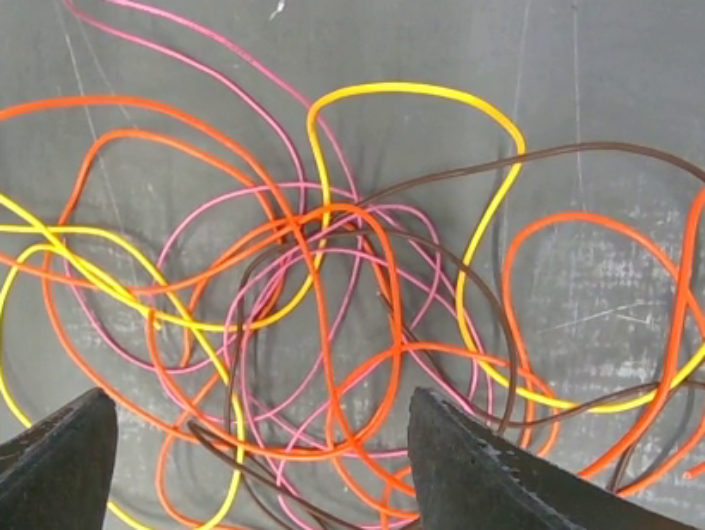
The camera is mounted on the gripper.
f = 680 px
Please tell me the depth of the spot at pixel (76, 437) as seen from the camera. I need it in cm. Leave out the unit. 11
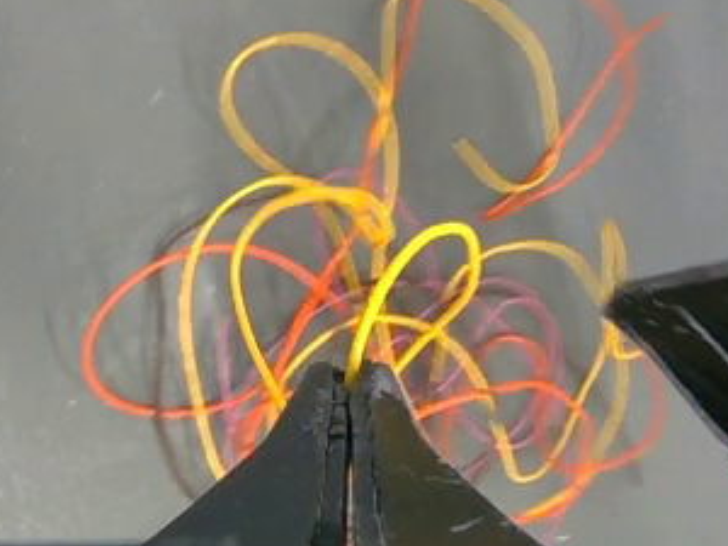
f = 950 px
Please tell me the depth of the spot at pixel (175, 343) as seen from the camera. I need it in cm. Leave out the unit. 33
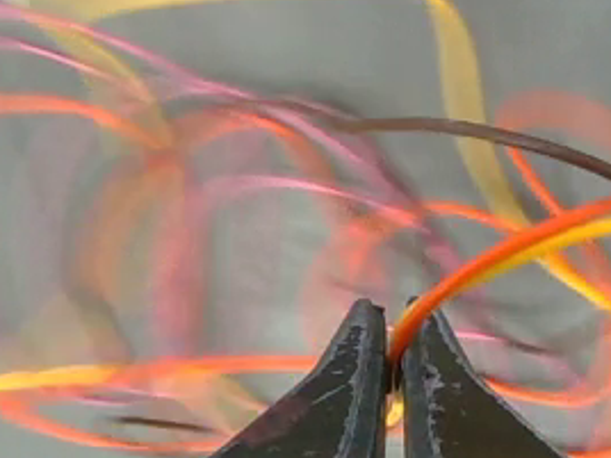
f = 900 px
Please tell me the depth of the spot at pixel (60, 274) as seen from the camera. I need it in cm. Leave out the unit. 25
